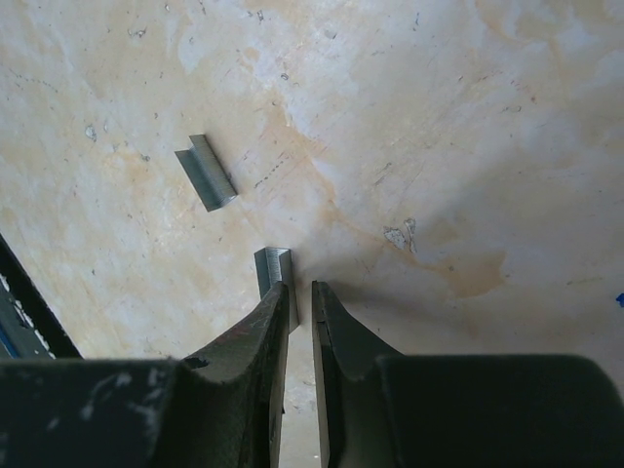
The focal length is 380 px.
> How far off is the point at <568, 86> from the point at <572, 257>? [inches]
1.8in
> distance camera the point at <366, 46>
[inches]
4.6in
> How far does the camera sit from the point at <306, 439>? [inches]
7.2in
